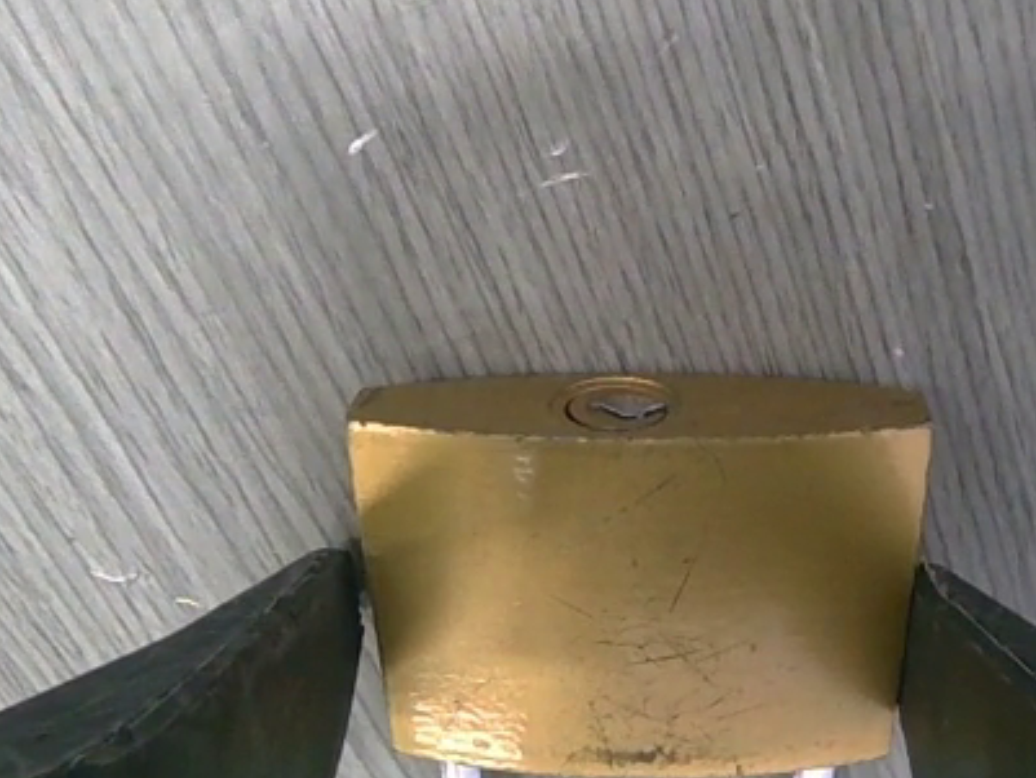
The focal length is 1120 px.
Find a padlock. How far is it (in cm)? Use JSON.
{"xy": [642, 533], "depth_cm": 12.6}
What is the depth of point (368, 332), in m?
0.136
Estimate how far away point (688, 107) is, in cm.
12.3
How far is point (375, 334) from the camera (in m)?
0.136
